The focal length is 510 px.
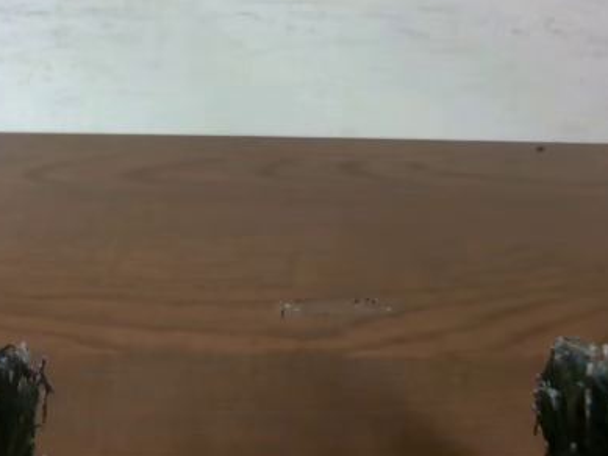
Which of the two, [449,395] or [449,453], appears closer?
[449,453]

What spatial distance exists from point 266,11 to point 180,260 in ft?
0.956

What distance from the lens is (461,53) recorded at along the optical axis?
0.557 metres

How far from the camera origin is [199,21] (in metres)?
0.524

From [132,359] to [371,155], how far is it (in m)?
0.352

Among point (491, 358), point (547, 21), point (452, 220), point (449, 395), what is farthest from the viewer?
point (547, 21)

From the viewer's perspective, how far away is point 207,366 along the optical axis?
0.984ft

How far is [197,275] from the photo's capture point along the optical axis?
14.63 inches

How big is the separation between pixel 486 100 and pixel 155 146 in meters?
0.381

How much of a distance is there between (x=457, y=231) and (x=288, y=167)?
7.23 inches

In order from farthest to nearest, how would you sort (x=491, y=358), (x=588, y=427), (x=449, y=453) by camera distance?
(x=491, y=358)
(x=449, y=453)
(x=588, y=427)

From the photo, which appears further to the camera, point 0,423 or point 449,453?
point 449,453

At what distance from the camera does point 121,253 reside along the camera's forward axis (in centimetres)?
39.0

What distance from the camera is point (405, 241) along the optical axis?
0.421 metres

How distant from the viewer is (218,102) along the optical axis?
22.52 inches

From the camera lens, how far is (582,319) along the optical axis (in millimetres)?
351

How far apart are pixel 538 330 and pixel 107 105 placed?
48.9 cm

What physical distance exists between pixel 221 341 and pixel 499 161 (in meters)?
0.387

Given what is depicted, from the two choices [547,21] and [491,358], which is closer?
[491,358]

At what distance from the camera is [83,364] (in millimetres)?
296

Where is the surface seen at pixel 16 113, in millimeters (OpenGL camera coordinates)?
(-335, 134, -567)

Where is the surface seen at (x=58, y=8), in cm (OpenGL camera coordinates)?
(-25.8, 23.1, -51.0)

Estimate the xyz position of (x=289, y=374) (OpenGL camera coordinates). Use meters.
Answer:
(-0.009, -0.085, -0.298)
